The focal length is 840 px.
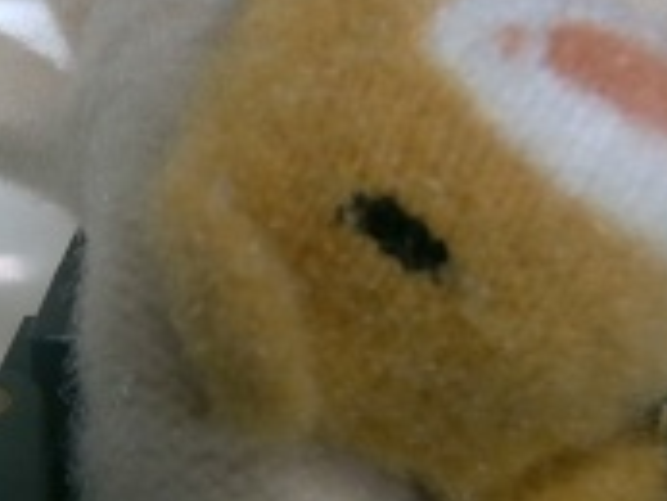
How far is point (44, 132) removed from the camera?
0.09m

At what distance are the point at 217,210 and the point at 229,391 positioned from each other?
0.01m

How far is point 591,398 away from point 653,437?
0.01m

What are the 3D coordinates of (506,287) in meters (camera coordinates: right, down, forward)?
(0.012, 0.003, 0.061)

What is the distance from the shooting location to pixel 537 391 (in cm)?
6.3

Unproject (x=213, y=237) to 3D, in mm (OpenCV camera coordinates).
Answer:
(-9, -1, 62)

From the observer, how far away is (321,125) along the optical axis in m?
0.06

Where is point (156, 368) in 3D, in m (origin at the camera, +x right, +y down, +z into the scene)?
(-0.014, 0.009, 0.065)

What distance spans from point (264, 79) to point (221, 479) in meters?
0.03

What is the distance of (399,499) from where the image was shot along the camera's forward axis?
0.07m

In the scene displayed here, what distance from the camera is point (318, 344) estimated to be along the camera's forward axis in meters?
0.06

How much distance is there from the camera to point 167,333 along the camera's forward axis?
6.5cm

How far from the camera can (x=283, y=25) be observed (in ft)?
0.21

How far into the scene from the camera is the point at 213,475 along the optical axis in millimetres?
64

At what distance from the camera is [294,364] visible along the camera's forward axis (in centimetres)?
6.2
